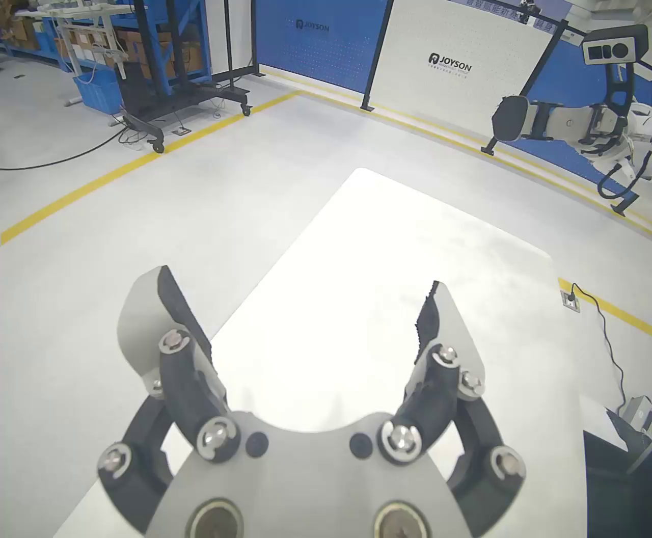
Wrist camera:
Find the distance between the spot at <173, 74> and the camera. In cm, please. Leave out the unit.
220.2
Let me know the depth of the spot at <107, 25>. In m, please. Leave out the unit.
1.469
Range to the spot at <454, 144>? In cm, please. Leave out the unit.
253.7
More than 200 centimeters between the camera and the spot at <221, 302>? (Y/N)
N.
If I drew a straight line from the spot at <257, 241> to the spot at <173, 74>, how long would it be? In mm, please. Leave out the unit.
2198
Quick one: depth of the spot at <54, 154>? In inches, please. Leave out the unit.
61.9
